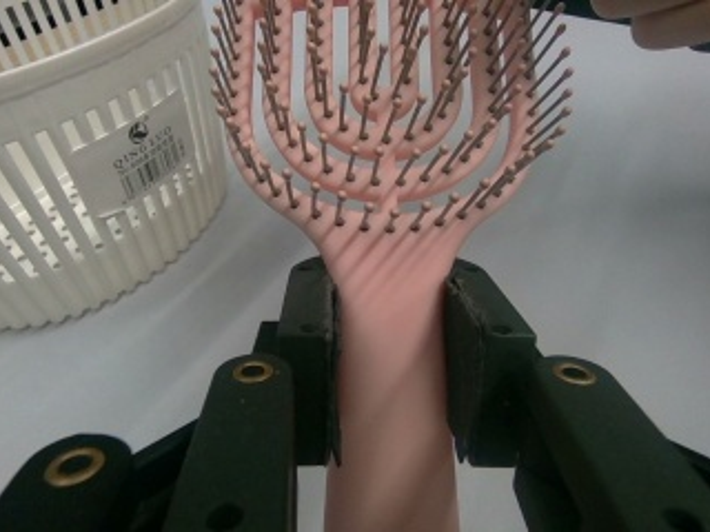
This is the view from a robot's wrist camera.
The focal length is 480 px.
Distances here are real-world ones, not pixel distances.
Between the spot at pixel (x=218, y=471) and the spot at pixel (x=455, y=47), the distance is 8 centimeters.
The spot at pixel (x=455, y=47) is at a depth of 9 centimeters.
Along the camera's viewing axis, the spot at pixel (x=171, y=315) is 20 centimeters out.
